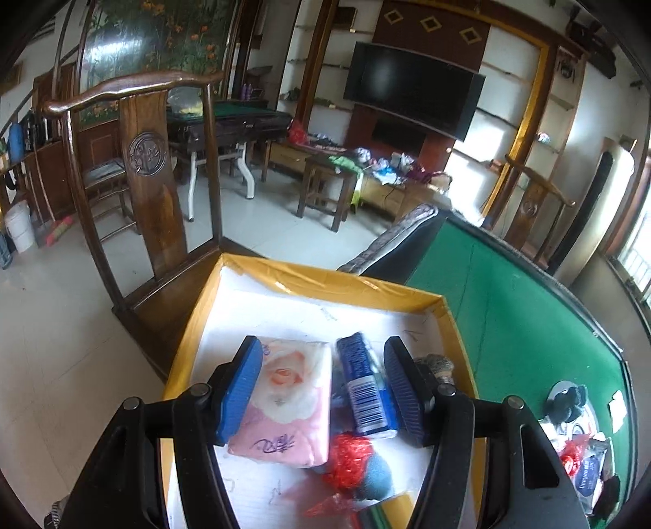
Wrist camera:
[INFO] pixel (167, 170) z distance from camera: 43 cm.
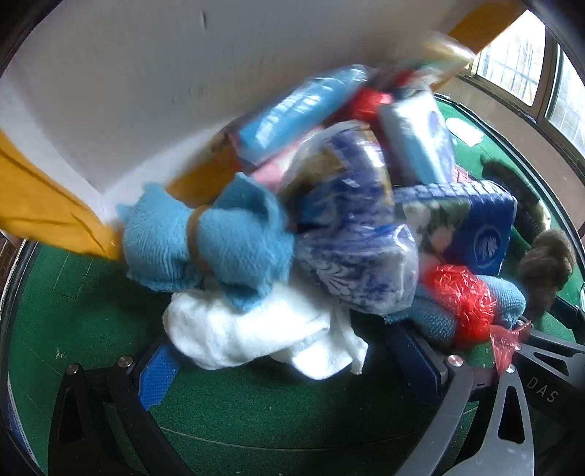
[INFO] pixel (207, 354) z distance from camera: 8 cm.
